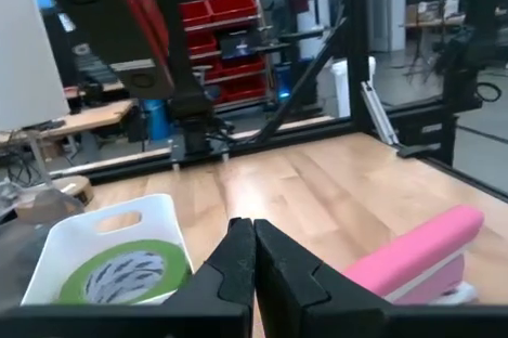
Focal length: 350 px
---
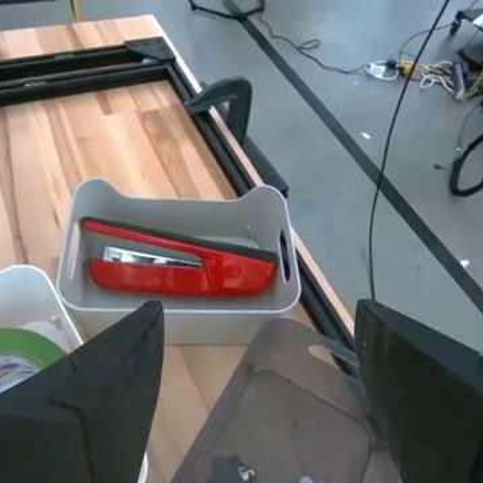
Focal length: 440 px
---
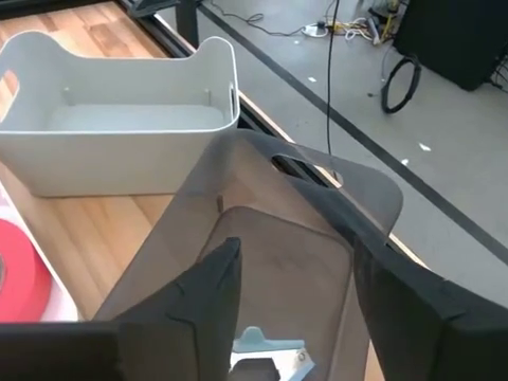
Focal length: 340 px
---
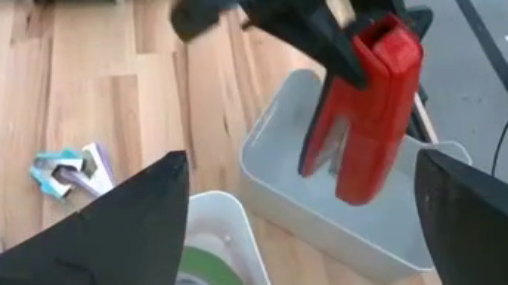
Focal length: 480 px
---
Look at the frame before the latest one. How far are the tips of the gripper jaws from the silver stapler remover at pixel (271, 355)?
I'd put it at 151 millimeters.

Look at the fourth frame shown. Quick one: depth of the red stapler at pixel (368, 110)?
Roughly 293 millimeters from the viewpoint.

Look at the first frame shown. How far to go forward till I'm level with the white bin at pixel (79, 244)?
256 millimeters ahead.

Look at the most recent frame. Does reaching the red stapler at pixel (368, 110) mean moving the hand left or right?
Right for the red stapler at pixel (368, 110).

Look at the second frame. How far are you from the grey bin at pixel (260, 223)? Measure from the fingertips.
Around 334 millimeters, I'd say.

